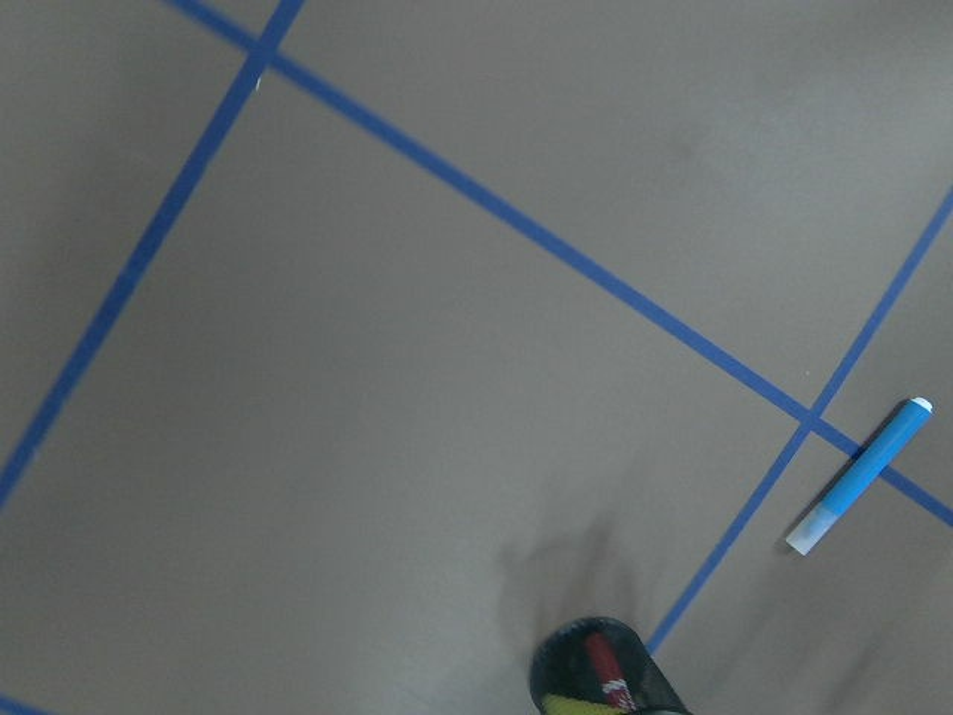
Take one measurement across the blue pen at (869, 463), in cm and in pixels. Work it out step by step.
Real size ≈ 13.1 cm
Edges: (795, 547), (926, 400)
Size in the image = √((926 - 795)² + (547 - 400)²) = 197 px
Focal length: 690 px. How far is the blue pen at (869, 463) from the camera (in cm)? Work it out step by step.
Depth = focal length · real size / size in the image = 690 · 13.1 / 197 = 45.9 cm
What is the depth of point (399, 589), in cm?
42.7
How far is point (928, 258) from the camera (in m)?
0.451
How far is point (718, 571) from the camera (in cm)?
46.9
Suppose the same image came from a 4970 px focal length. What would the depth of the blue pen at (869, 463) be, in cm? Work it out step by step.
Depth = focal length · real size / size in the image = 4970 · 13.1 / 197 = 330.5 cm
